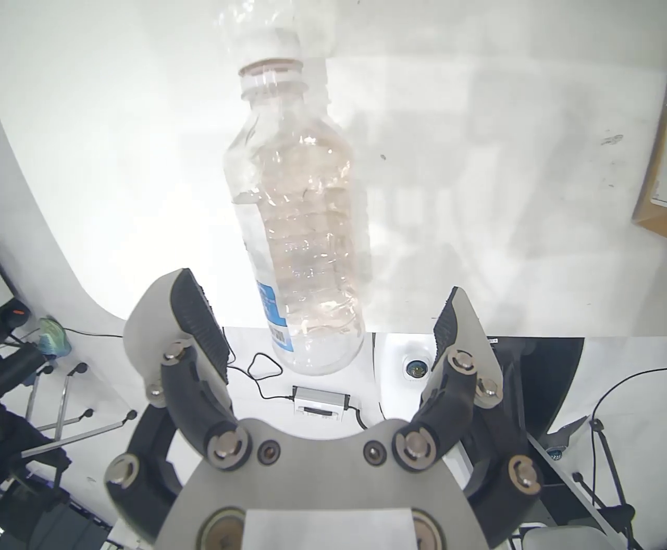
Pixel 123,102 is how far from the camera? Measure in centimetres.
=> About 15.2 cm.
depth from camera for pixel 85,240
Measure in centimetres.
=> About 21.1 cm.
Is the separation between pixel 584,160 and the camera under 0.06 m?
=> No.
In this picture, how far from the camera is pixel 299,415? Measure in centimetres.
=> About 135.0 cm.
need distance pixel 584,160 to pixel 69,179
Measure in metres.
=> About 0.361 m.
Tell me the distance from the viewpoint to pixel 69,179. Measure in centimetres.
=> About 18.4 cm.
